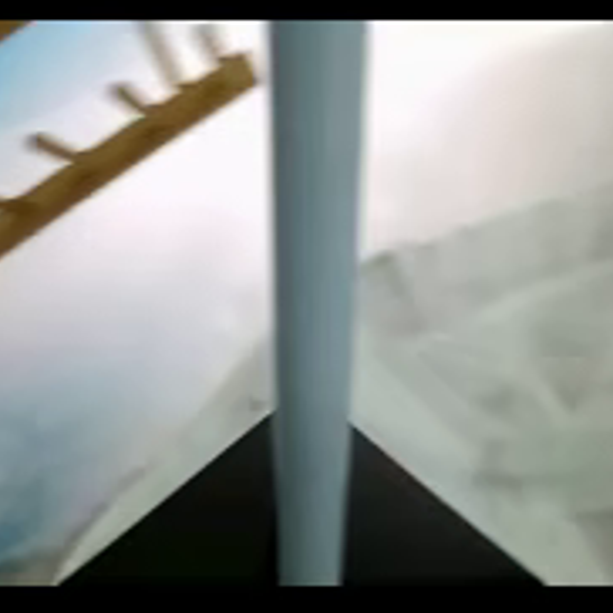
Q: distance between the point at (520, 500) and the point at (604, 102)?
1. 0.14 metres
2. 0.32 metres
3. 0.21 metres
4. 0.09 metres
3
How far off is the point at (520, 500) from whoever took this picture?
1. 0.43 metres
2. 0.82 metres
1
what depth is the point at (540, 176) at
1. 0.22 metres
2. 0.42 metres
2
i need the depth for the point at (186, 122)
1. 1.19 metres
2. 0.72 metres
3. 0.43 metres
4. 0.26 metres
3
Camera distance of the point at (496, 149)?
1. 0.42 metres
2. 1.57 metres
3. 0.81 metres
1
